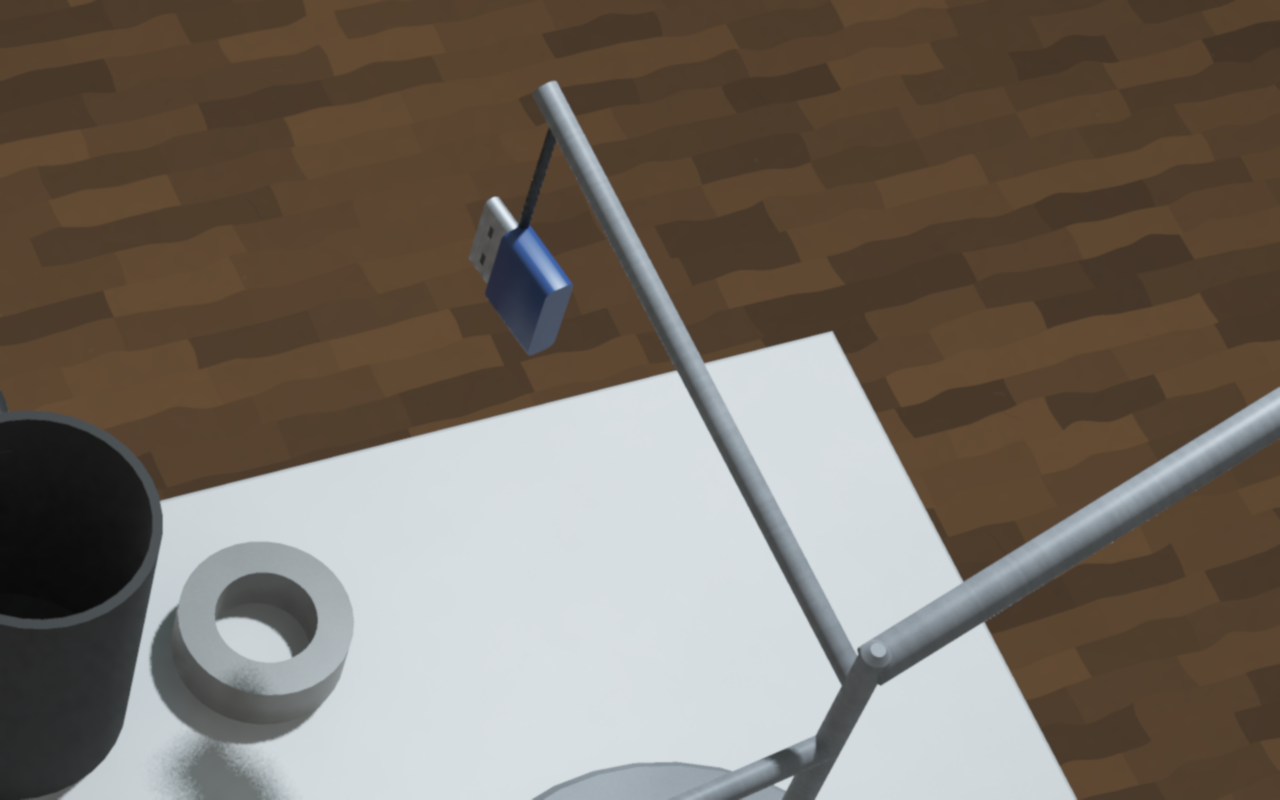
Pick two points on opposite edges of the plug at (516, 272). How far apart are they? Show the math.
Actual size ≈ 3.7 cm
Endpoints: (479, 221), (557, 330)
Size in pixels = √((557 - 479)² + (330 - 221)²) = 134 px
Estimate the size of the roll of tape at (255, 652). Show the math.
Actual size ≈ 5.8 cm
Endpoints: (236, 720), (286, 545)
Size in pixels = √((286 - 236)² + (720 - 545)²) = 182 px
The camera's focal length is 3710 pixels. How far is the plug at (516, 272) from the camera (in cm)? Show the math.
Distance from the camera = focal length · actual size / size in pixels = 3710 · 3.7 / 134 = 102.4 cm
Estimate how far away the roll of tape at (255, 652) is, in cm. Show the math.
Distance from the camera = focal length · actual size / size in pixels = 3710 · 5.8 / 182 = 118.2 cm
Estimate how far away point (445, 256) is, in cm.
232.9
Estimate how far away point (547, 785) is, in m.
1.15
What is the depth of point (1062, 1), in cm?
256.0
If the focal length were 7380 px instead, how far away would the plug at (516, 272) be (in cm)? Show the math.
Distance from the camera = focal length · actual size / size in pixels = 7380 · 3.7 / 134 = 203.8 cm
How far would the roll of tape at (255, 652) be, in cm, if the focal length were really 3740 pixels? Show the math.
Distance from the camera = focal length · actual size / size in pixels = 3740 · 5.8 / 182 = 119.2 cm
